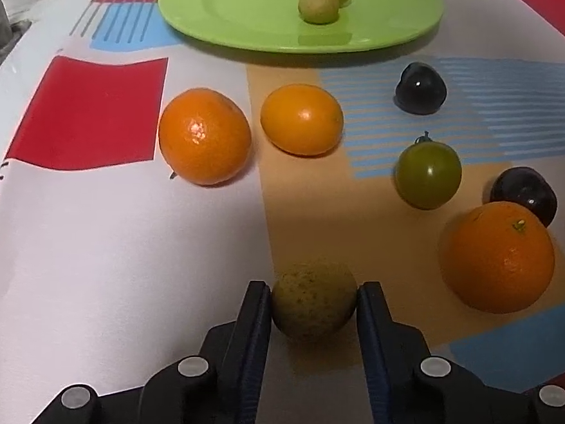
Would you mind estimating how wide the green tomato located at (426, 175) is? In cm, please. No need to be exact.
approximately 3 cm
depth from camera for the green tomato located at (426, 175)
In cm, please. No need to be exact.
approximately 15 cm
